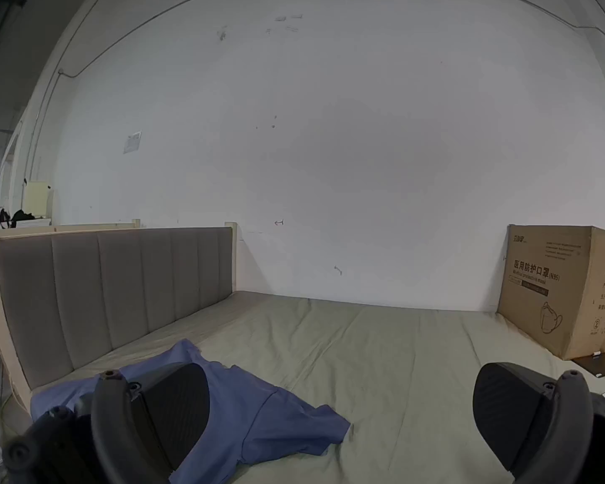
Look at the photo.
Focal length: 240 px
Pixel 548,280 is it farther from camera than the shirt at 260,415?
Answer:
Yep
Not the pixel distance, the real one: how far is pixel 361,210 from pixel 247,238?
Answer:
Around 2.1ft, point to point.
what depth is pixel 158,113 at
Answer:
Around 4.8ft.
